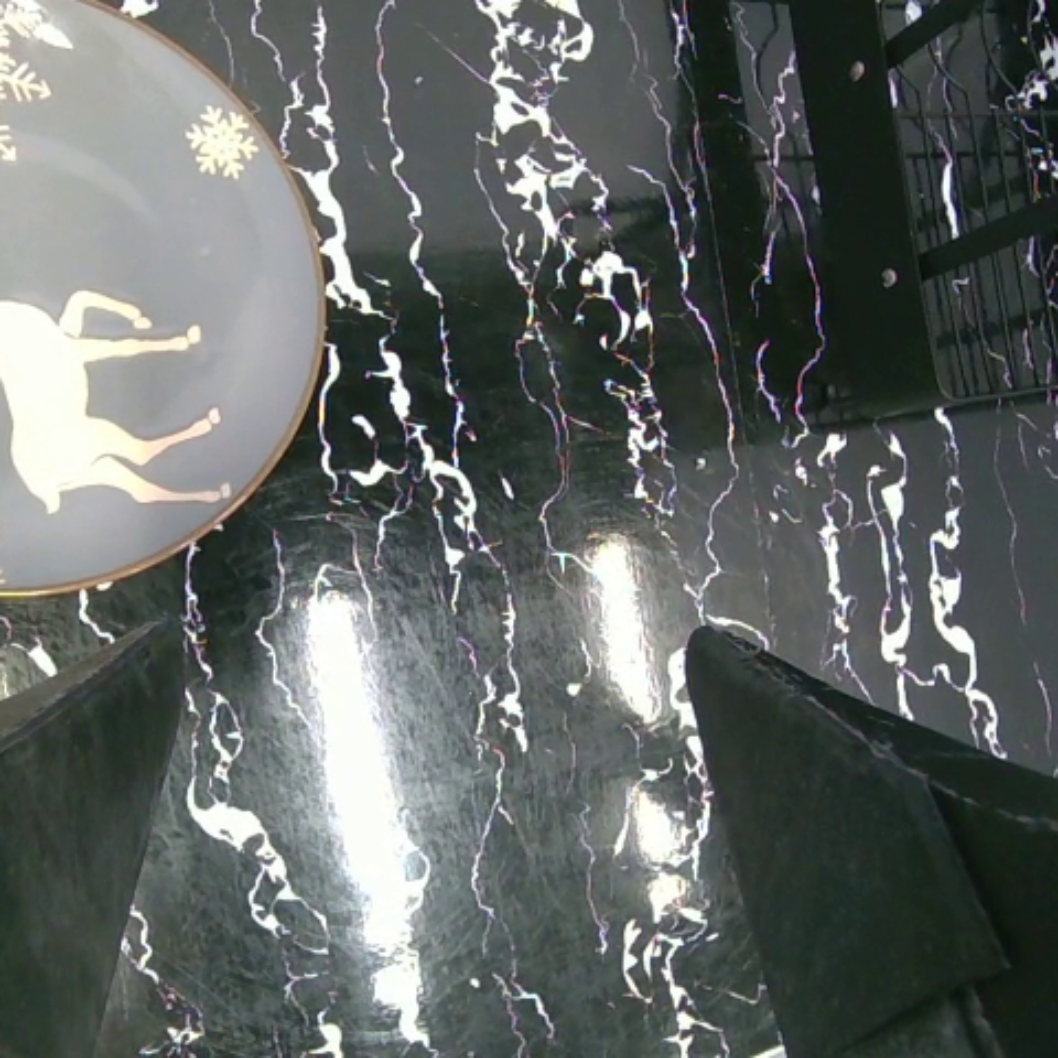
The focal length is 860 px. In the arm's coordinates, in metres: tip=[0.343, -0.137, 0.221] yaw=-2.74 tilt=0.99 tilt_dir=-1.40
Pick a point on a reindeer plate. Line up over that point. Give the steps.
Reindeer plate: pixel (36, 274)
Where the gripper would land: (272, 622)
Gap right in the picture: about -0.091 m
Gap up in the picture: about 0.124 m
Picture right, in the arm's axes = (cos(yaw), sin(yaw)) = (cos(-2.74), sin(-2.74)) = (-0.920, -0.391)
Picture up, in the arm's axes = (-sin(yaw), cos(yaw)) = (0.391, -0.920)
Move = gap right * picture right + gap up * picture up = -0.091 * (-0.920, -0.391) + 0.124 * (0.391, -0.920) = (0.132, -0.078) m
Target = tip + move = (0.343, -0.137) + (0.132, -0.078) = (0.475, -0.215) m
Distance to move = sqrt(0.132^2 + (-0.078)^2) = 0.153 m
Lined up already (within 0.02 m)? 0.153 >= 0.02, so no
